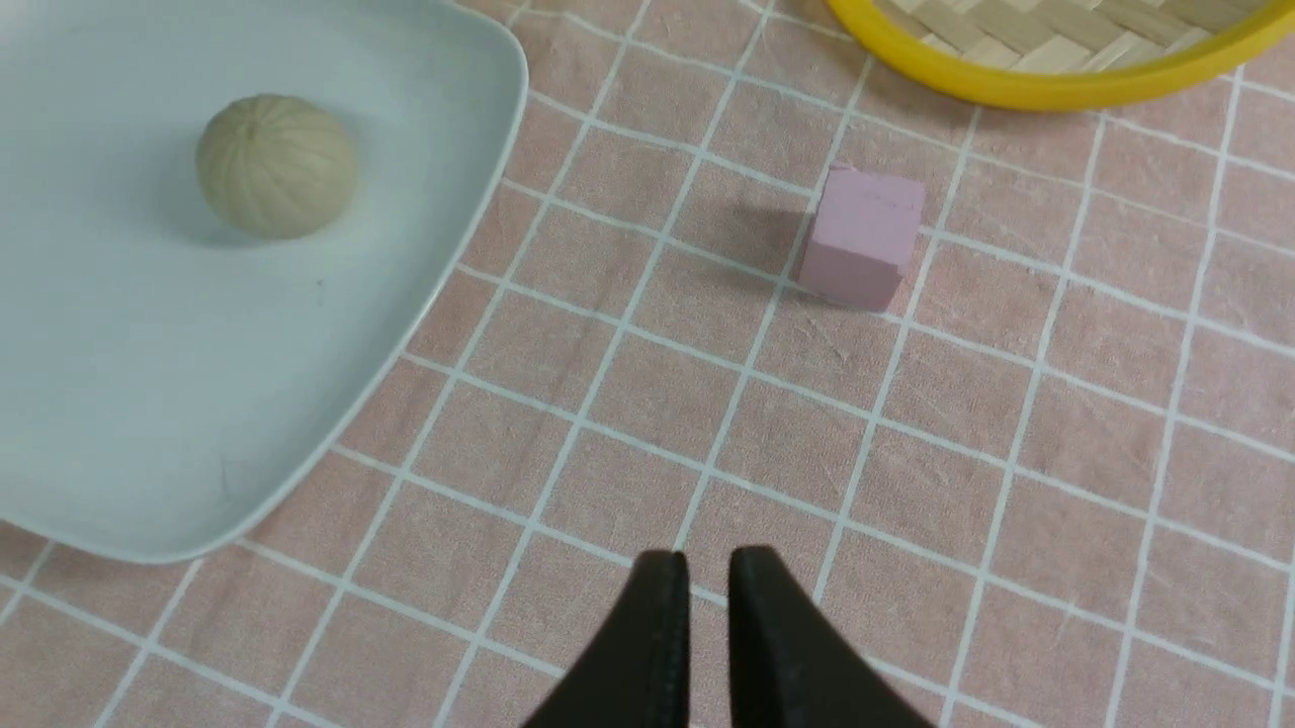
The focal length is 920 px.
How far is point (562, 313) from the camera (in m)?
0.33
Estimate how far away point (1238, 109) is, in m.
0.37
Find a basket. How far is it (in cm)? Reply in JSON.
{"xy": [1009, 54], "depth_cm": 36.9}
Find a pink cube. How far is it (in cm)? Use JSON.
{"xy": [861, 244], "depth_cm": 30.8}
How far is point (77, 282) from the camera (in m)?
0.33
